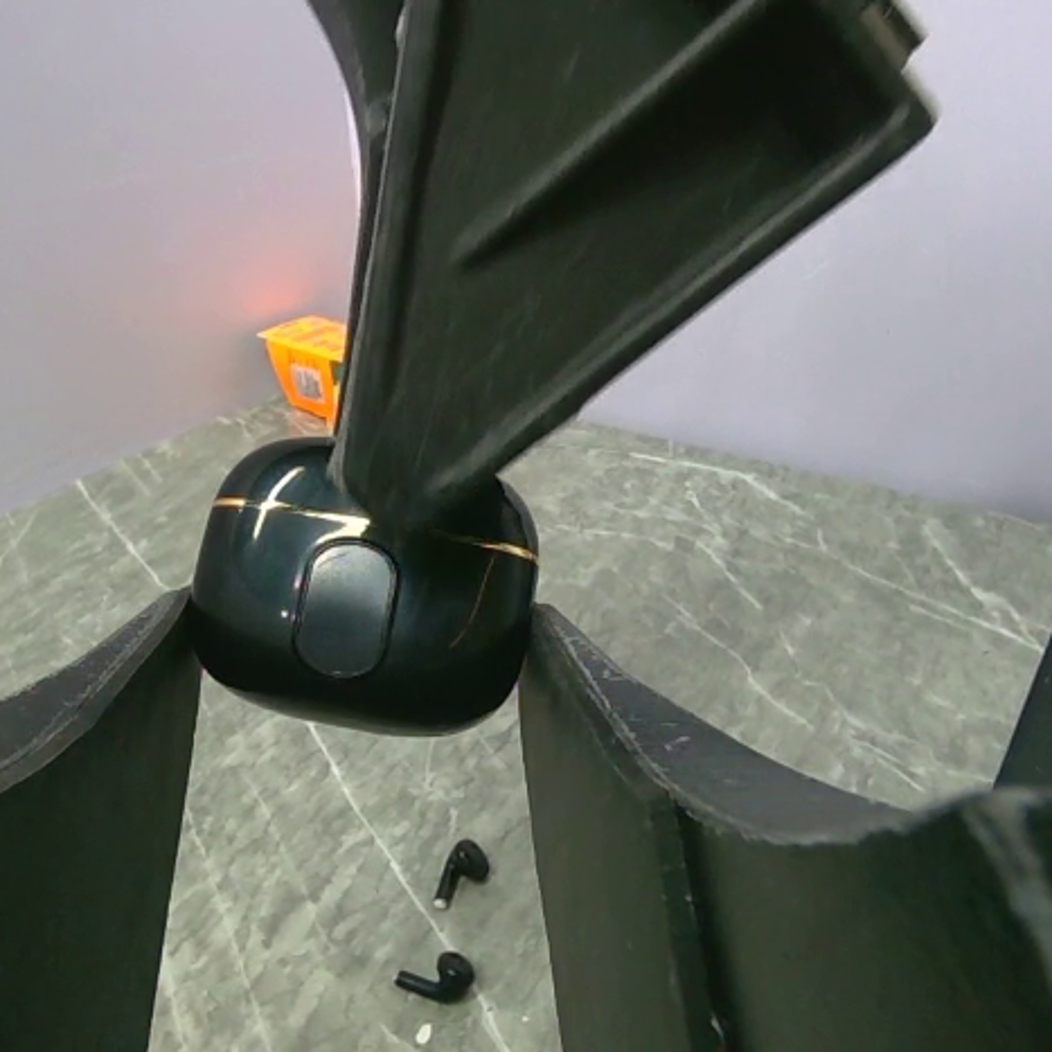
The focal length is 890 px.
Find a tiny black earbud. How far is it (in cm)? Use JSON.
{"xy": [458, 974], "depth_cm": 34.0}
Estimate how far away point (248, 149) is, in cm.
82.4
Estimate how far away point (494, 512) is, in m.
0.133
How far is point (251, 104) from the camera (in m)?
0.811
